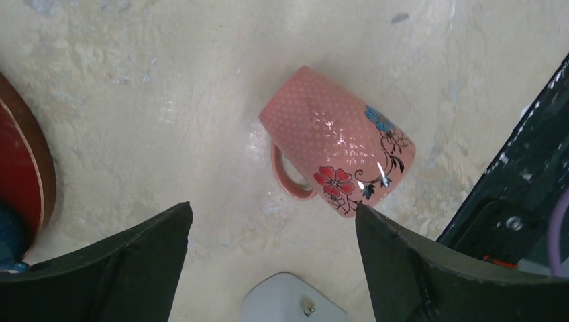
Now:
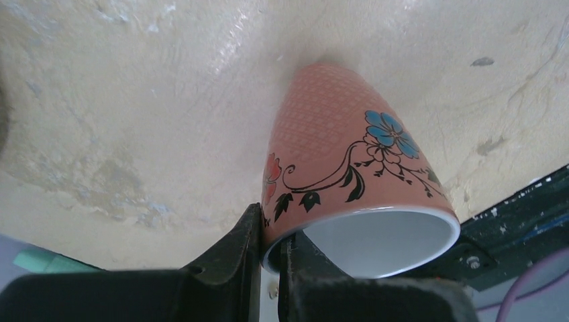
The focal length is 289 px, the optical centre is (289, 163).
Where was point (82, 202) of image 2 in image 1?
hidden
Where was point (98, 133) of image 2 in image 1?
[124, 177]
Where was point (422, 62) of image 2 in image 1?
[349, 36]
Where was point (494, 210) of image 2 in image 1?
[501, 156]
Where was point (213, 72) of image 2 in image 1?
[193, 98]
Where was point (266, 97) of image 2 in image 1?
[239, 106]
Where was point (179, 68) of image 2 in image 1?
[169, 103]
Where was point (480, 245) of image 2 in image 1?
[510, 202]
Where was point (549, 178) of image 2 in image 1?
[537, 103]
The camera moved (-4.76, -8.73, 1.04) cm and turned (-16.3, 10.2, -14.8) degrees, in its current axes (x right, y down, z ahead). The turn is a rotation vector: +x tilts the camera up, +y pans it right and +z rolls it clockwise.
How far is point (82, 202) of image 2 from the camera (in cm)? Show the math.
Same point in image 1: hidden, so can't triangulate
Depth by eye: about 28.7 cm
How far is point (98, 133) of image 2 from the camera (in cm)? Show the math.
Same point in image 1: (124, 177)
Lens distortion: small
Without the rotation = (124, 177) rotated by (16.3, -10.2, 14.8) degrees = (50, 31)
Parallax in y = 31 - 133 = -102 px
Pixels from centre = 31 - 163 = -132 px
Depth = (focal length * move down - pixels from centre * move ahead) / parallax = (289 * (-8.73) - (-132) * 1.04) / (-102) = (-2522.97 - (-137.28)) / (-102) = -2385.69 / (-102) = 23.4 cm
